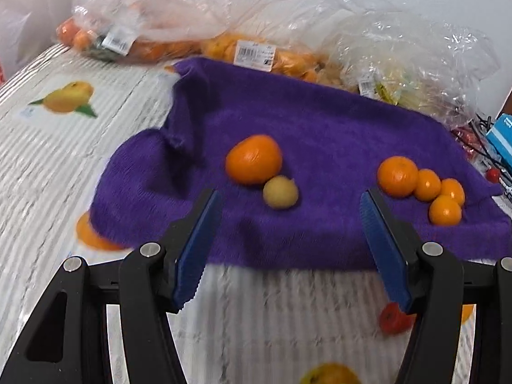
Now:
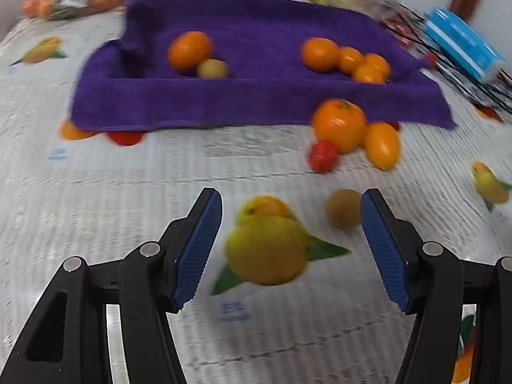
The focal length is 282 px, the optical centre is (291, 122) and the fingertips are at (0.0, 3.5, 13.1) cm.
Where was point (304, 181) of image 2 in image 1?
[373, 343]
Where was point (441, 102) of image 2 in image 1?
[510, 239]
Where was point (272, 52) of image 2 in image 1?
[343, 166]
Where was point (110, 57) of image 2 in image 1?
[151, 153]
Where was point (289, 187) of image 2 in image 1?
[356, 350]
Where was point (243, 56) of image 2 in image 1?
[311, 168]
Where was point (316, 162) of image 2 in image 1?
[389, 328]
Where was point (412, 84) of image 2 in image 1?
[484, 214]
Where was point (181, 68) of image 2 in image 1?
[241, 182]
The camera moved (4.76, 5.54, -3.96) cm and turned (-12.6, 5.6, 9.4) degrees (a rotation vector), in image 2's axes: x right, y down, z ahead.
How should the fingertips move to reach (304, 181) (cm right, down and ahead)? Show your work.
In image 1: (373, 343)
Lens distortion: too large to triangulate
Estimated depth: about 20.4 cm
Right of the camera = (x - centre x) * depth / focal length = (304 - 291) * 20.4 / 282 = 0.9 cm
Down from the camera = (y - centre y) * depth / focal length = (181 - 122) * 20.4 / 282 = 4.3 cm
Offset = (right, down, depth) - fingertips = (0.9, 4.3, 20.4) - (0.0, 3.5, 13.1) = (0.9, 0.8, 7.3) cm
Between the fingers? no
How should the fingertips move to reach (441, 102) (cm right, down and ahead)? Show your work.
In image 1: (510, 239)
Lens distortion: too large to triangulate
Estimated depth: about 29.3 cm
Right of the camera: about 17.4 cm
Down from the camera: about -2.3 cm
Offset = (right, down, depth) - fingertips = (17.4, -2.3, 29.3) - (0.0, 3.5, 13.1) = (17.4, -5.8, 16.2) cm
Between the fingers? no
